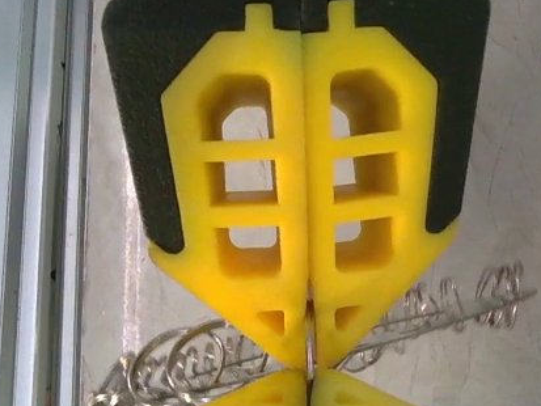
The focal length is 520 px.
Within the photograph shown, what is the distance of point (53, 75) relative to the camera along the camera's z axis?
290mm

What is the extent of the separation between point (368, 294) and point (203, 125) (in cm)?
4.0

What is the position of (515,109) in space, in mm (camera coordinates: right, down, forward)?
(129, -49, 263)

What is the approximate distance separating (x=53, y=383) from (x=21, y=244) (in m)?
0.072

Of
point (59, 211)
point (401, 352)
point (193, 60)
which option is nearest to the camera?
point (193, 60)

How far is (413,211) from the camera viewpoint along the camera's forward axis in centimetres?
8.3

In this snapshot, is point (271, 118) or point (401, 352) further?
point (401, 352)

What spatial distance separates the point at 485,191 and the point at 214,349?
6.12 inches

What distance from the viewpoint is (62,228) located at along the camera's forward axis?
271 mm

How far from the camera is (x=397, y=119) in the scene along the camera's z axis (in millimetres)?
78

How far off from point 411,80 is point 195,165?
34 mm

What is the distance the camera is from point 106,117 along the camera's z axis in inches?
11.10

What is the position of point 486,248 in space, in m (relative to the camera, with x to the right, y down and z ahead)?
(0.107, 0.022, 0.248)

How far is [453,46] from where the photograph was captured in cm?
7.2

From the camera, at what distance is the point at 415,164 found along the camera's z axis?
8.0 centimetres

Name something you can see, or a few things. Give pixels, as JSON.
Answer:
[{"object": "keyring", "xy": [181, 368]}]

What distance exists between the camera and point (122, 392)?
24.9cm

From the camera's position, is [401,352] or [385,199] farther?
[401,352]
